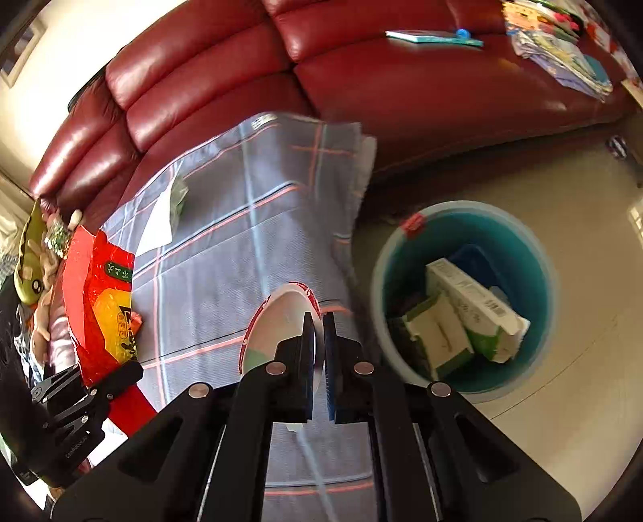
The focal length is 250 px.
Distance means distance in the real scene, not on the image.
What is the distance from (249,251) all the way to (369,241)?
1.764ft

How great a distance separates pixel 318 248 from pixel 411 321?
14.3cm

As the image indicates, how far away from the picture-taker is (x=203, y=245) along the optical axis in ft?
0.953

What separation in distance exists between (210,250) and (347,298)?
172 mm

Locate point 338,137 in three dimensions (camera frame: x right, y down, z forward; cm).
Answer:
(3.7, -21.6, 40.3)

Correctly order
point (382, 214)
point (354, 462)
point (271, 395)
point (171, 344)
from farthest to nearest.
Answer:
point (382, 214)
point (171, 344)
point (354, 462)
point (271, 395)

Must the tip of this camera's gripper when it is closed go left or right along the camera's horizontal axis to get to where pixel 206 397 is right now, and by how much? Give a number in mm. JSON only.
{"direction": "left", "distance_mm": 37}

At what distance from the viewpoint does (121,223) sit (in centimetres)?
42.4

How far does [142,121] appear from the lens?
27.20 inches

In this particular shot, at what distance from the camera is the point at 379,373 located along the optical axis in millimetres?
77

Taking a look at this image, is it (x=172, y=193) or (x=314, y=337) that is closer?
(x=314, y=337)

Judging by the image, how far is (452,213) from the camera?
268mm

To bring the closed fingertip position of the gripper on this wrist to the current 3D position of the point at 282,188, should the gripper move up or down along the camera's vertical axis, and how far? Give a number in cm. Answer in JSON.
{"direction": "up", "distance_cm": 12.1}

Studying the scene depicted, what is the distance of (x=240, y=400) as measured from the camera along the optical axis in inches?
2.48

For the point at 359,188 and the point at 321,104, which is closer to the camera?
the point at 359,188

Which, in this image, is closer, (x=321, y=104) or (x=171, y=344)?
(x=171, y=344)

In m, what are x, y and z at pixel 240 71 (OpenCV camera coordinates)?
(-0.267, -0.653, 0.644)

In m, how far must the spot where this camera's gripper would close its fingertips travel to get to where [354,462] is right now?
0.130

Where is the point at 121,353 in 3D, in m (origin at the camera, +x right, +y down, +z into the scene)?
(-0.163, 0.079, 0.146)

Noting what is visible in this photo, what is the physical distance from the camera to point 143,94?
2.100ft

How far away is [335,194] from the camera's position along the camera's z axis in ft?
1.375

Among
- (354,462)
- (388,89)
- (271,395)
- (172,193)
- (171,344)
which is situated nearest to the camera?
(271,395)

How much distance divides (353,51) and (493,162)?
1.742 feet

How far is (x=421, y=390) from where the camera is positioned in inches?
2.89

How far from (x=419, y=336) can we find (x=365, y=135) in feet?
1.107

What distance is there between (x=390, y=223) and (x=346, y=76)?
1.496ft

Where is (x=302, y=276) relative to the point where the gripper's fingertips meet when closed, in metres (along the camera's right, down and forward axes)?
(-0.016, -0.020, 0.099)
